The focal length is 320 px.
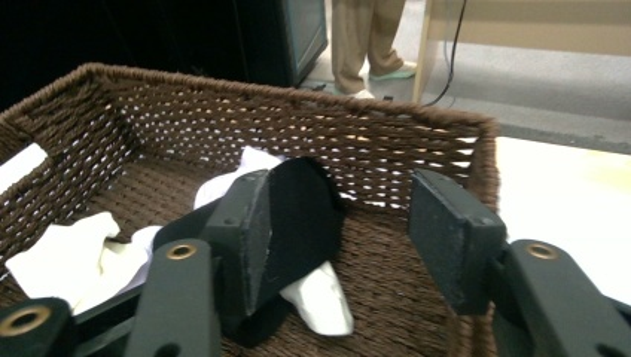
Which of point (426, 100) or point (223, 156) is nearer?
point (223, 156)

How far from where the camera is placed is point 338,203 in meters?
0.304

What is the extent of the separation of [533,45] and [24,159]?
1.500 meters

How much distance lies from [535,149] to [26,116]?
0.500 metres

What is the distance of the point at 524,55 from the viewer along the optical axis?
184.5 centimetres

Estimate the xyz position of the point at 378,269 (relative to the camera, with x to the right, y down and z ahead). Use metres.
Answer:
(0.053, 0.076, 0.268)

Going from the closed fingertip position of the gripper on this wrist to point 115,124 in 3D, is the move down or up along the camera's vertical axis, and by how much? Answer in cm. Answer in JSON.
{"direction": "up", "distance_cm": 6.6}

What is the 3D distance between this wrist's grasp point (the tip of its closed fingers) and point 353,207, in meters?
0.207

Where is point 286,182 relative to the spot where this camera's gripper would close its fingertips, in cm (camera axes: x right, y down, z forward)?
(-3.0, -0.4, 12.9)

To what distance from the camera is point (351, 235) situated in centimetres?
29.4

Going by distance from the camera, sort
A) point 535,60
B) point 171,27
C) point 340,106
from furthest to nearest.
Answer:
1. point 535,60
2. point 171,27
3. point 340,106

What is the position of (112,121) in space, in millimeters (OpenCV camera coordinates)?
(-220, -62, 350)

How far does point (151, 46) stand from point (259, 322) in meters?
1.503

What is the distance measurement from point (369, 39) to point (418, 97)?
37.5 cm

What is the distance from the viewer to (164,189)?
350 millimetres

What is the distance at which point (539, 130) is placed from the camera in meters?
1.397

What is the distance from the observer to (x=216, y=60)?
1.495 m

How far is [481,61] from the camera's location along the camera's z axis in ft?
6.087

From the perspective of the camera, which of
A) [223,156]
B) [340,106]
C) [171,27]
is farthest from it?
[171,27]

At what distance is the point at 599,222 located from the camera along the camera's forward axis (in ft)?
0.916

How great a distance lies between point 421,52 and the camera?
1.394 meters

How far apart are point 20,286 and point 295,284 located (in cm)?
25.1

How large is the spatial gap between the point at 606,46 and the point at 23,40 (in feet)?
6.308

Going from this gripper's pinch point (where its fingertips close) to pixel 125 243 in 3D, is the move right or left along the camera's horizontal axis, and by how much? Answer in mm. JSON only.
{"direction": "left", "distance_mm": 190}

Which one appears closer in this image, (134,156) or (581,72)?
(134,156)

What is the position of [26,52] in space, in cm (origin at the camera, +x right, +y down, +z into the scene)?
(-89.1, -38.7, 99.3)

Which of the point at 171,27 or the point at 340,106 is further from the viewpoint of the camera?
the point at 171,27
